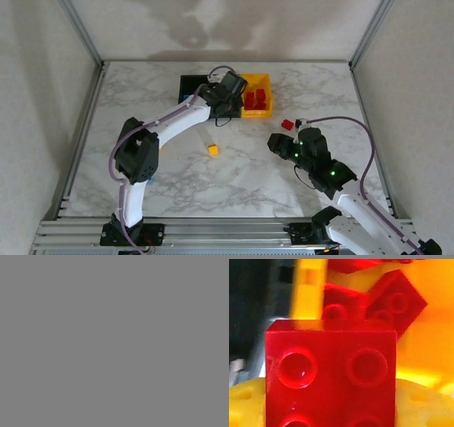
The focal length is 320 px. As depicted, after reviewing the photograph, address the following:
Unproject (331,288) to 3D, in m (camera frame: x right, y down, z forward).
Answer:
(-0.005, -0.029, 0.167)

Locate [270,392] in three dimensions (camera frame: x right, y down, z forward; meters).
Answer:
(-0.017, 0.012, 0.079)

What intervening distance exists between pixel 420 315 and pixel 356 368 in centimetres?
15.3

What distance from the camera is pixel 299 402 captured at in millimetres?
80

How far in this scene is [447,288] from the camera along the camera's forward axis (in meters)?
0.20

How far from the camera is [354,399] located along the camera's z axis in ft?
0.26

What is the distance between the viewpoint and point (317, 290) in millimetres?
127

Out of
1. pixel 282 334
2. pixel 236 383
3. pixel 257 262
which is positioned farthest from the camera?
pixel 257 262

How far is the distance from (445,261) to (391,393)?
151mm

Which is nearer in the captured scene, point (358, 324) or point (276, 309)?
point (358, 324)

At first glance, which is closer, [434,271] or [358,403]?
[358,403]

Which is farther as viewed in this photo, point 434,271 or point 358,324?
point 434,271

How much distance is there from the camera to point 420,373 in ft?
0.64

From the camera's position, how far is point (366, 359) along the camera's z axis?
78 mm

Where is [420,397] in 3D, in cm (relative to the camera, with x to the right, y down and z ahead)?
(1.9, 1.3, 8.3)

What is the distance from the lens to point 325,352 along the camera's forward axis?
0.254 ft

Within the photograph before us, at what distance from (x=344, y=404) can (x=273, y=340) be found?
2.3cm

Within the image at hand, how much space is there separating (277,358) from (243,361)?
0.249ft

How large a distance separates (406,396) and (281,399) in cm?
3.1

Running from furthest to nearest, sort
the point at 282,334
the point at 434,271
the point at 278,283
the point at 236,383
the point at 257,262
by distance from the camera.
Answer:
the point at 434,271 > the point at 257,262 > the point at 236,383 > the point at 278,283 > the point at 282,334

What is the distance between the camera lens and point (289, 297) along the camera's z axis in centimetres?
12.4

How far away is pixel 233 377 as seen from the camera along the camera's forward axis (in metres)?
0.15
